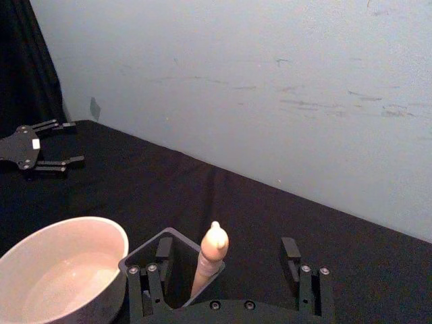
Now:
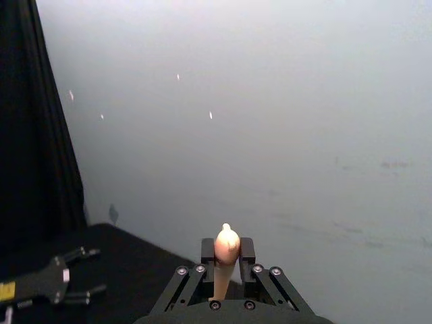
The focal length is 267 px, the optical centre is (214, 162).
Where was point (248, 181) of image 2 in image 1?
[250, 47]
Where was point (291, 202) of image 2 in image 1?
[300, 69]
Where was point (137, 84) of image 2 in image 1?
out of view
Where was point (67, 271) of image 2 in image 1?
[37, 140]
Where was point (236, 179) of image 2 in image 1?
[235, 47]
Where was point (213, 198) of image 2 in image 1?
[206, 75]
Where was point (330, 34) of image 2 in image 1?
out of view
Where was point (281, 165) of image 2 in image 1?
[292, 21]
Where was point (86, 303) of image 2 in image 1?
[61, 170]
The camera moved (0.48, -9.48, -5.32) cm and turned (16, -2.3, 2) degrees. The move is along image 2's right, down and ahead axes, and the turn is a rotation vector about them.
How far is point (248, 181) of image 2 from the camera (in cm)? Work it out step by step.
In image 1: (250, 47)
Lens distortion: small
Corrected for the turn = (250, 47) rotated by (-16, 2.3, -2) degrees = (255, 126)
Parallax in y = 126 - 181 = -55 px
Pixels from centre = 126 - 162 = -36 px
Depth = (focal length * move down - pixels from centre * move ahead) / parallax = (267 * (-9.48) - (-36) * (-5.32)) / (-55) = (-2531.16 - 191.52) / (-55) = -2722.68 / (-55) = 49.5 cm
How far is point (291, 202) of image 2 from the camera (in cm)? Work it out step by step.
In image 1: (300, 69)
Lens distortion: small
Corrected for the turn = (300, 69) rotated by (-16, 2.3, -2) degrees = (305, 143)
Parallax in y = 143 - 202 = -59 px
Pixels from centre = 143 - 162 = -19 px
Depth = (focal length * move down - pixels from centre * move ahead) / parallax = (267 * (-9.48) - (-19) * (-5.32)) / (-59) = (-2531.16 - 101.08) / (-59) = -2632.24 / (-59) = 44.6 cm
